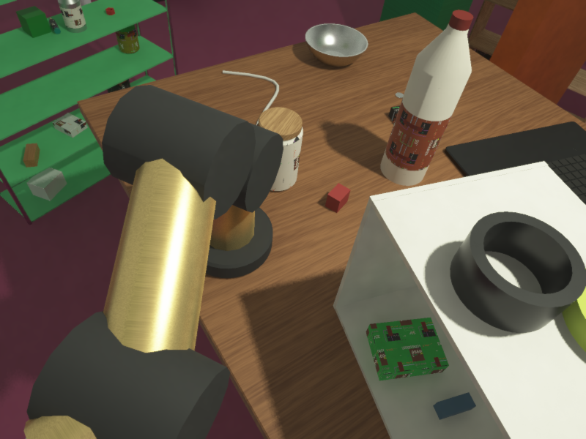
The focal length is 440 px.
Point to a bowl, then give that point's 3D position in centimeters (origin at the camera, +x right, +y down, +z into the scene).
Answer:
(335, 44), at (11.0, -45.1, 113.2)

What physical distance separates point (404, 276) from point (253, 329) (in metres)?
0.235

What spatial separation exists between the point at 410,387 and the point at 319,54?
765 millimetres

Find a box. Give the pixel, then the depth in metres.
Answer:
(406, 348), 0.597 metres

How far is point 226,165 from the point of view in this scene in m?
0.440

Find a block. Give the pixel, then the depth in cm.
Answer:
(338, 197), 76.7 cm

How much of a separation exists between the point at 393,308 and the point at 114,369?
441 mm

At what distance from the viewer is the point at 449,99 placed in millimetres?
695

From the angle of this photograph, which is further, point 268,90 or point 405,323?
point 268,90

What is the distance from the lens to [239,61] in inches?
41.98

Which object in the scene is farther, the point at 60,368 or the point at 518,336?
the point at 518,336

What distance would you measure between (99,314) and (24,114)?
1.288 meters

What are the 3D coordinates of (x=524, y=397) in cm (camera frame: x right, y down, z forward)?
(18.5, 14.3, 35.2)

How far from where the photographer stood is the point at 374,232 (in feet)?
1.720

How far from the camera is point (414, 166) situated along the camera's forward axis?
80.7cm

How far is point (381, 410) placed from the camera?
1.868 feet

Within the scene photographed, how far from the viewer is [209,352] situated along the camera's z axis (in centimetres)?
132.2

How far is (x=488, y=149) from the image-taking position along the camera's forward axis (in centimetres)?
91.9

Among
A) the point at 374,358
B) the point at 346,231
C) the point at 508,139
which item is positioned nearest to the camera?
the point at 374,358

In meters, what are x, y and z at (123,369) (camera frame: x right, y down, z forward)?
(-0.128, 0.114, 0.332)
